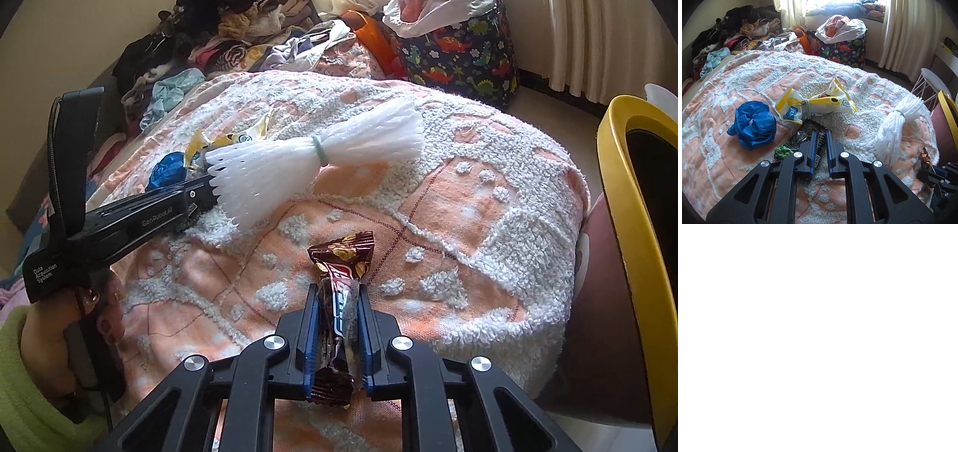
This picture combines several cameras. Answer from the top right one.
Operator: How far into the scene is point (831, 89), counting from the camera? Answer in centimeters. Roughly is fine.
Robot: 17 centimeters
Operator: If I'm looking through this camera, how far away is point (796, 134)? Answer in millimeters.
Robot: 130 millimeters
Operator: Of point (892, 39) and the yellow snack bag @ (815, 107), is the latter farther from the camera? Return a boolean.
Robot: false
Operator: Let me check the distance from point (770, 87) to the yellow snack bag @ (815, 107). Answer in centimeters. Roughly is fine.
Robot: 12 centimeters
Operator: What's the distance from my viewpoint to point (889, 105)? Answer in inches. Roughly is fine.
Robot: 7 inches
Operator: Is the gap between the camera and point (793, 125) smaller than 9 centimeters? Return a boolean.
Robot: false
